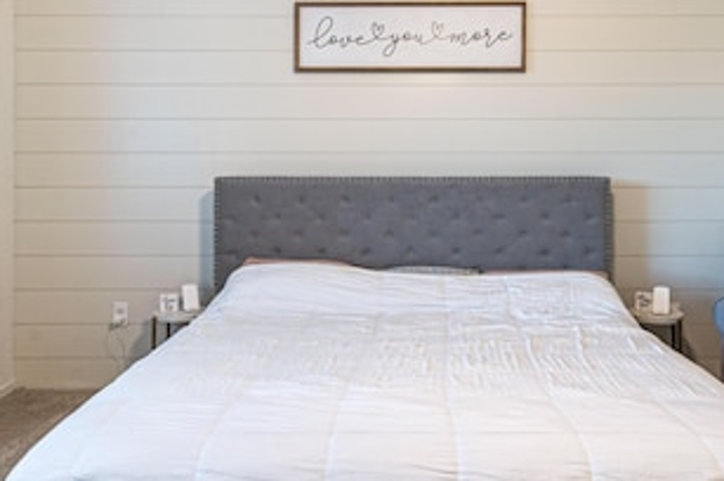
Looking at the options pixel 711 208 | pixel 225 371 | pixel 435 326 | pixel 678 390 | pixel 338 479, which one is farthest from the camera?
pixel 711 208

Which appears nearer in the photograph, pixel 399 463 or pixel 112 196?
pixel 399 463

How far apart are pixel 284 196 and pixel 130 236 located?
928mm

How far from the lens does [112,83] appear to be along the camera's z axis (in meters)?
4.23

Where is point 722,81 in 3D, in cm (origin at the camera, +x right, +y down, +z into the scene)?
(200, -88, 371)

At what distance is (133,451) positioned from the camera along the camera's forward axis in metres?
1.80

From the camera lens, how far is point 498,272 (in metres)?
3.74

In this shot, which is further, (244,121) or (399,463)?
(244,121)

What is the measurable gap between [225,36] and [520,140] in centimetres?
172

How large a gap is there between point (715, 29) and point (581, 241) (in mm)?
1419

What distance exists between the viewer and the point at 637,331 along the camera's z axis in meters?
2.88

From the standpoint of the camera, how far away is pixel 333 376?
2.34m

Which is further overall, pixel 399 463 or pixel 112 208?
pixel 112 208

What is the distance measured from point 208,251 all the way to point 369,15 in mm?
1569

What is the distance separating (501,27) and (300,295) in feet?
5.90

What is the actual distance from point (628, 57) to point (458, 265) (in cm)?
149

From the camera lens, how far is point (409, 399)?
204 centimetres

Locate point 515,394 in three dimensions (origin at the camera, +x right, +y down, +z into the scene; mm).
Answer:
(446, 442, 2060)

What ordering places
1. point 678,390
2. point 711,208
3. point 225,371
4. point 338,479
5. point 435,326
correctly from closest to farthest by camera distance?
point 338,479 < point 678,390 < point 225,371 < point 435,326 < point 711,208

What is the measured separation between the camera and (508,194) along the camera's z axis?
3.77 m

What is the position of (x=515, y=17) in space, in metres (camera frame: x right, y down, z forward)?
(0.84, -1.22, 3.83)

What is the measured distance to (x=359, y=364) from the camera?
249 cm

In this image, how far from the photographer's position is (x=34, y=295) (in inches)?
173
